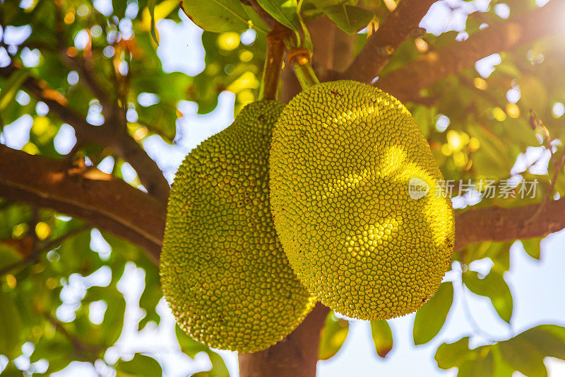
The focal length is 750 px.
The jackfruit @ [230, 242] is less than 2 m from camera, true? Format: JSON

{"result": true}

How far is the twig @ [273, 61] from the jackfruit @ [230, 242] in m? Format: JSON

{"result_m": 0.295}

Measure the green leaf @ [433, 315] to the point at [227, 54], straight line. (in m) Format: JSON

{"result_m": 0.664}

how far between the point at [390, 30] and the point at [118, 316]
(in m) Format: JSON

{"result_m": 0.793}

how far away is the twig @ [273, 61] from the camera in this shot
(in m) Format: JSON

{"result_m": 1.094}

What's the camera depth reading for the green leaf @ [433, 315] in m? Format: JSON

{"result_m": 1.213}

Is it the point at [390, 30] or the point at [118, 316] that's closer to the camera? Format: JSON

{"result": "point at [390, 30]"}

